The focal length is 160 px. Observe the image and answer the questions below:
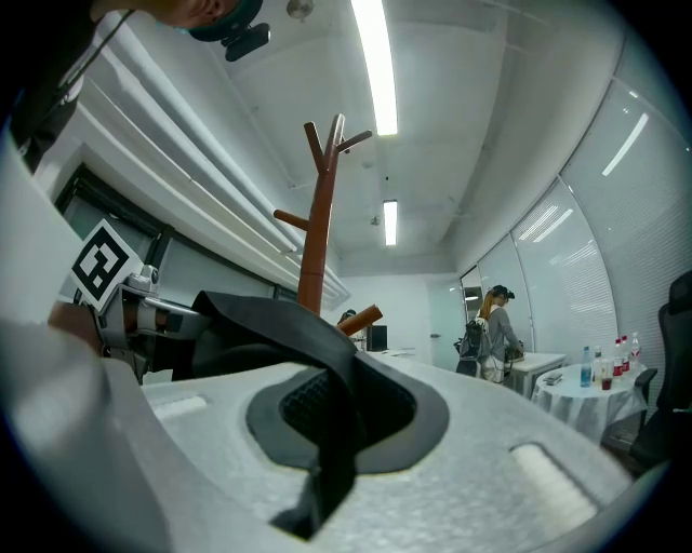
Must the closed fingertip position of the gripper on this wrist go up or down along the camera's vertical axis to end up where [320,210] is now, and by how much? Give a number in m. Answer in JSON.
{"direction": "up", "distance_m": 0.153}

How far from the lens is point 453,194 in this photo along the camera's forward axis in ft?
8.808

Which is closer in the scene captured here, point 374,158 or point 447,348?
point 374,158

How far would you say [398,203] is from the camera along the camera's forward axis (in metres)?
3.028

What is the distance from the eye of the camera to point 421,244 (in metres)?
4.435

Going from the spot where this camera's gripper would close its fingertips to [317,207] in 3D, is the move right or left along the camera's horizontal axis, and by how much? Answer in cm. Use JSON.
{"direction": "left", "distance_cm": 4.3}

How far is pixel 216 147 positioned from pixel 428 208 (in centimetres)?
354.7

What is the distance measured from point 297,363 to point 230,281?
221.0 cm

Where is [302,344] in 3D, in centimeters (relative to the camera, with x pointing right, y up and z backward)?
(-2.7, -4.2, -8.9)

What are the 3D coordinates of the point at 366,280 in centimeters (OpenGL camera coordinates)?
(47.9, -21.0, -444.7)

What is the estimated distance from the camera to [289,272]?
245.0cm

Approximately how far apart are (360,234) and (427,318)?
2655 millimetres

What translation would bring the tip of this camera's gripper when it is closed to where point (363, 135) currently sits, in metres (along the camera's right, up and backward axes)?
(0.043, 0.376, -0.209)

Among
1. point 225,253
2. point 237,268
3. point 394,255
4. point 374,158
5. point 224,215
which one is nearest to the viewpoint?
point 224,215

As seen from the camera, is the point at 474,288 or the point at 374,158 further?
the point at 474,288

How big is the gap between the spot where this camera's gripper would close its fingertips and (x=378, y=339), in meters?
3.240

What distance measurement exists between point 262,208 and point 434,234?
13.366 feet

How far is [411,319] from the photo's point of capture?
3764mm

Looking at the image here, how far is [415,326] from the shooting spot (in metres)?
3.676

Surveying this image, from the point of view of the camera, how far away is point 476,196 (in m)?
2.567

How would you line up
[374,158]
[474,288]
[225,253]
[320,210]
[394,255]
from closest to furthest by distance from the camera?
1. [320,210]
2. [225,253]
3. [374,158]
4. [474,288]
5. [394,255]

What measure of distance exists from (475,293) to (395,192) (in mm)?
3044

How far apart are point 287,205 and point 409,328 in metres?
3.669

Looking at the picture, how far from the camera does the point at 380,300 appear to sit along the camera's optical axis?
4.136 m

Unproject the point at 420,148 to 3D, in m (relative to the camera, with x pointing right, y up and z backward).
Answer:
(1.045, 1.821, -1.931)

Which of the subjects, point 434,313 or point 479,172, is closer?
point 479,172

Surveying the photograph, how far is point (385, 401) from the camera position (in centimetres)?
7.0
